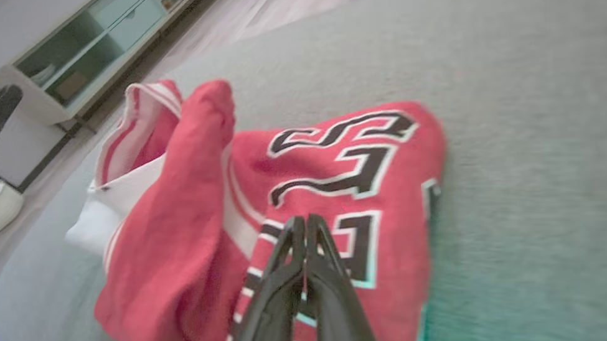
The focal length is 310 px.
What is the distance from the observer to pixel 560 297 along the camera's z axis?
100mm

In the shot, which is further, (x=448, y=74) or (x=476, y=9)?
(x=476, y=9)

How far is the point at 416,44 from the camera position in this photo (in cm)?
22.6

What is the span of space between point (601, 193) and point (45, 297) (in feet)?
1.329

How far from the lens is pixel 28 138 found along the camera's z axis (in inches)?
69.82

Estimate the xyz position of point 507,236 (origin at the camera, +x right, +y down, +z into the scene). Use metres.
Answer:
(0.081, 0.026, 0.119)

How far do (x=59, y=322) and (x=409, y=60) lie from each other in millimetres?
344

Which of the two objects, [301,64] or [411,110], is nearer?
[411,110]

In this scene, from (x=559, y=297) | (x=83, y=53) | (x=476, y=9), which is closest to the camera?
(x=559, y=297)

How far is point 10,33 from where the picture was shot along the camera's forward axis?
66.54 inches

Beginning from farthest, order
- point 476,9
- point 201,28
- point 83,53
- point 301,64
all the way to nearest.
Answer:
point 201,28, point 83,53, point 301,64, point 476,9

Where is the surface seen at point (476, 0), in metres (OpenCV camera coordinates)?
(0.126, -0.124, 0.233)

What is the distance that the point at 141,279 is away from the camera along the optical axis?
0.383ft

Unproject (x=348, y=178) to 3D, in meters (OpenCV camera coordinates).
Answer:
(0.018, 0.004, 0.122)

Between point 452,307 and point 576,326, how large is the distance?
3.8 cm

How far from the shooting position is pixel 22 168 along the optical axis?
174.5 cm

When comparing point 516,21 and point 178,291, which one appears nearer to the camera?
point 178,291

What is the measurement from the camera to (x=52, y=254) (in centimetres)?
31.2

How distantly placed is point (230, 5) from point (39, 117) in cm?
140.8

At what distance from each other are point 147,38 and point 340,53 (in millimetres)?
2172

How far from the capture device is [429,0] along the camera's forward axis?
0.876 feet

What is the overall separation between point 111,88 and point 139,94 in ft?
7.649

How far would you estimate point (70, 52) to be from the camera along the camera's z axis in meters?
1.821
